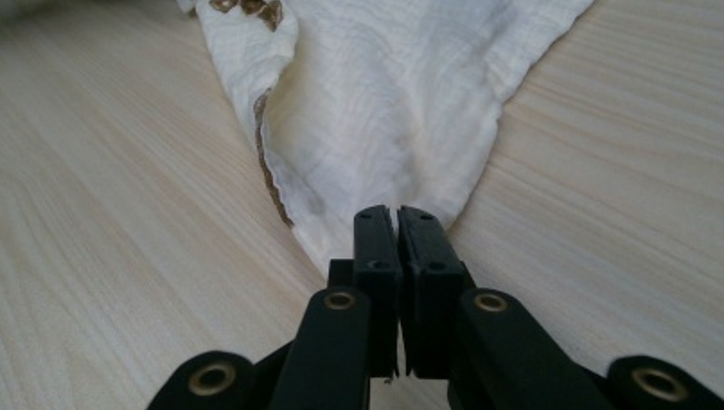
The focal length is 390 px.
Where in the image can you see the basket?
I can't tell, because I don't see any basket.
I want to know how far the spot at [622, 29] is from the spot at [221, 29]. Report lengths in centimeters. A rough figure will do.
About 20 cm
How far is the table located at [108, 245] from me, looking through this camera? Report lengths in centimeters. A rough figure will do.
About 16 cm
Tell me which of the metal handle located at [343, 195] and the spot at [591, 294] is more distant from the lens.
The camera can't see the metal handle from here.
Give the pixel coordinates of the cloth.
[396, 92]
